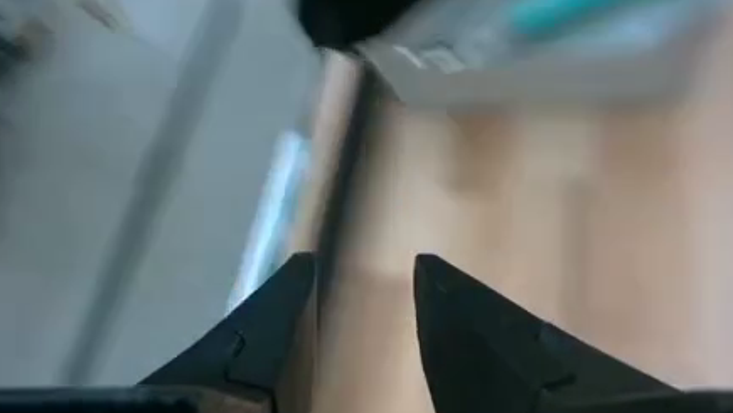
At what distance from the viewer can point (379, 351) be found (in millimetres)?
308

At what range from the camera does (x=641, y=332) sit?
27.1 cm

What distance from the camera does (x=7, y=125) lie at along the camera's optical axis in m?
2.066

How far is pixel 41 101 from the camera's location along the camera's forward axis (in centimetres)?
205.1

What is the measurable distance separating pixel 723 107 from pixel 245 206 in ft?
4.210

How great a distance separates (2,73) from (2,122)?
1.066 ft

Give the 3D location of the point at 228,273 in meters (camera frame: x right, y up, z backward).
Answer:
(-0.361, -0.174, -1.401)

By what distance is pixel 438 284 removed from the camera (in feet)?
0.300

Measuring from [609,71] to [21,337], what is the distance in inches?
70.28

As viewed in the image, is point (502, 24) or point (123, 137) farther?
point (123, 137)

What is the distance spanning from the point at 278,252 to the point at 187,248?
1.222 meters

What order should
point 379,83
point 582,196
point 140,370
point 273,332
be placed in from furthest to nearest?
1. point 140,370
2. point 379,83
3. point 582,196
4. point 273,332

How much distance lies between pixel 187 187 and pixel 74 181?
505 mm

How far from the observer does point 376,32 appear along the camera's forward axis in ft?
0.545

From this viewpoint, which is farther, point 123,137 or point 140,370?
point 123,137

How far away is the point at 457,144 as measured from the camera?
346mm

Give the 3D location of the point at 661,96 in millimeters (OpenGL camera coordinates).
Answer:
(162, 61, -314)

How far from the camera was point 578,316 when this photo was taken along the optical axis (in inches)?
11.15

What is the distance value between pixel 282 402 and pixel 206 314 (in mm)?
1395

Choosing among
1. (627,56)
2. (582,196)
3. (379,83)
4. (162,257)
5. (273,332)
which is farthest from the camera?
(162,257)

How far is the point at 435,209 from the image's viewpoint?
333 millimetres

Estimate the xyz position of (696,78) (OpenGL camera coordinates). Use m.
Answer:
(0.180, 0.071, -0.312)

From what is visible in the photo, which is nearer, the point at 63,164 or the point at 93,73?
the point at 63,164
